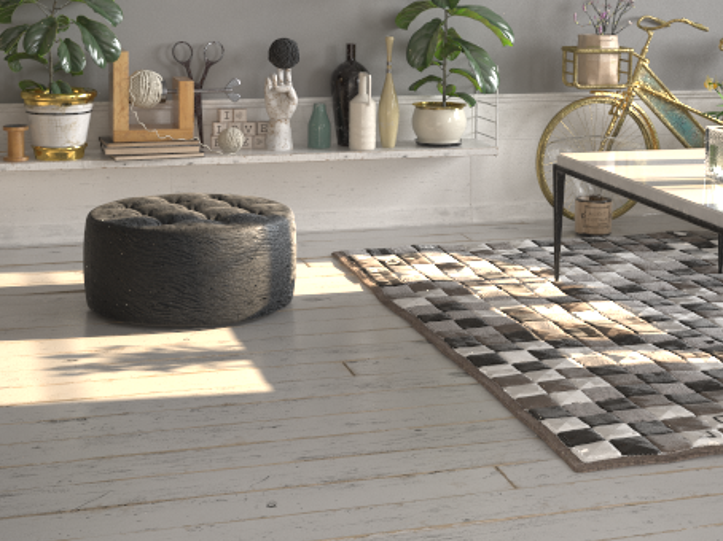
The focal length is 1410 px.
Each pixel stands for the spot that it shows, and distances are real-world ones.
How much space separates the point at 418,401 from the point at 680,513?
965 millimetres

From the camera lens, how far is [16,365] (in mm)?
4360

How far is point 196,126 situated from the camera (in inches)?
241

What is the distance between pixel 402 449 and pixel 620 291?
5.87 ft

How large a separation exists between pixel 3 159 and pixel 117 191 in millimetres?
562

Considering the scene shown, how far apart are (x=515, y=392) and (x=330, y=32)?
2610 millimetres

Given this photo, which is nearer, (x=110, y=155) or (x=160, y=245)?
(x=160, y=245)

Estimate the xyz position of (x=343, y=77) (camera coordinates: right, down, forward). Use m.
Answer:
(-0.08, -0.83, 6.06)

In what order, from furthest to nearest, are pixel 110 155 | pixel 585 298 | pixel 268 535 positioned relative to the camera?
pixel 110 155 → pixel 585 298 → pixel 268 535

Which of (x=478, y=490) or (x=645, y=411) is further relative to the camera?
(x=645, y=411)

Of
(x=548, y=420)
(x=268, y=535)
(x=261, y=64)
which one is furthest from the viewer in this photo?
(x=261, y=64)

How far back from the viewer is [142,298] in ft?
15.4

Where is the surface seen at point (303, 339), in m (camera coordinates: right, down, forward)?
(-0.19, 0.22, 4.63)

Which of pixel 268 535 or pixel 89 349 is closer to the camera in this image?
pixel 268 535

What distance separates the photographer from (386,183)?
6.40 m

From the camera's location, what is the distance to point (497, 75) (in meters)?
6.09

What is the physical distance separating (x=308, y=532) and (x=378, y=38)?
11.4 ft

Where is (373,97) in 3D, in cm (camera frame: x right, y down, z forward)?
(5, -77, 627)

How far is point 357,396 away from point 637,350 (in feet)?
3.12

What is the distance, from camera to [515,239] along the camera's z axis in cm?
618

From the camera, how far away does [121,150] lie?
575cm

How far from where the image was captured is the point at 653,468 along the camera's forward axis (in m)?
3.53

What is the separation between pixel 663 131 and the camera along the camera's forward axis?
22.0 feet
